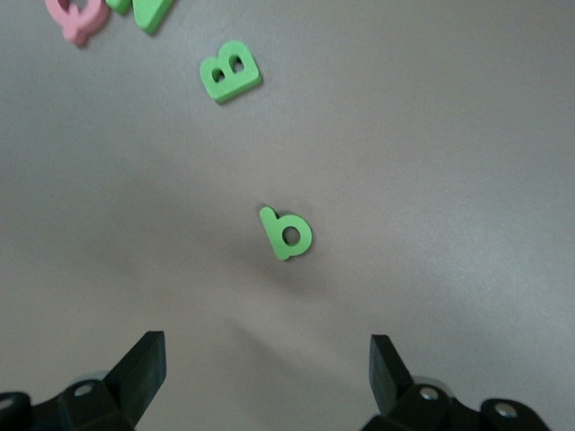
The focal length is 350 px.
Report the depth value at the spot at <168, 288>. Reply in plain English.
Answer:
The depth is 0.218 meters.
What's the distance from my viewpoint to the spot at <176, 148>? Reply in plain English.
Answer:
Roughly 0.207 meters from the viewpoint.
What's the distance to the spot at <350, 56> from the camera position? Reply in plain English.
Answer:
It's roughly 0.195 meters from the lens.
